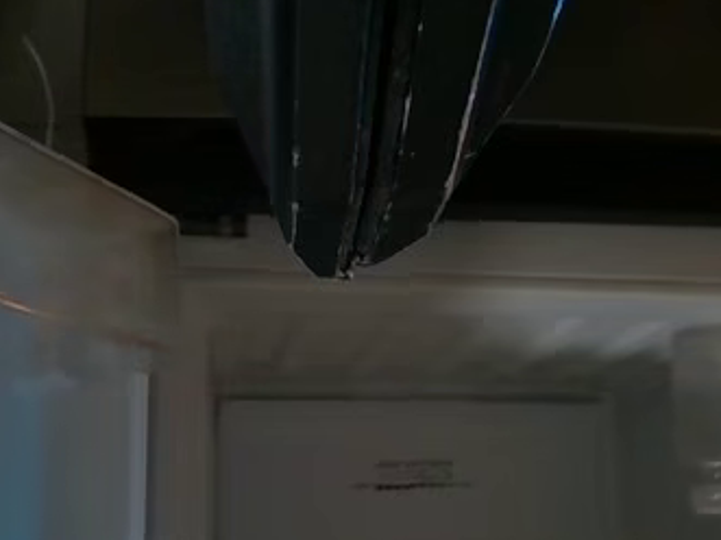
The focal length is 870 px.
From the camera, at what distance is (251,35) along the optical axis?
0.08 metres

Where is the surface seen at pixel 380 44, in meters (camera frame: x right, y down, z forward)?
(0.001, -0.018, 0.075)

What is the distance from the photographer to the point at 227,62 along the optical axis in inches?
3.22

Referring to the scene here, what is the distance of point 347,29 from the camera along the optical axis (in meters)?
0.07

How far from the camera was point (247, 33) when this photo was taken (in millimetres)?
76

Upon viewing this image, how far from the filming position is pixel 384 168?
87 millimetres

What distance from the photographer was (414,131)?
0.273 feet

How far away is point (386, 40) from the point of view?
0.07 m

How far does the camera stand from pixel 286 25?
0.07 m

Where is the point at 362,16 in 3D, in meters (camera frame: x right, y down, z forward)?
(0.000, -0.020, 0.073)

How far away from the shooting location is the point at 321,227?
0.310ft
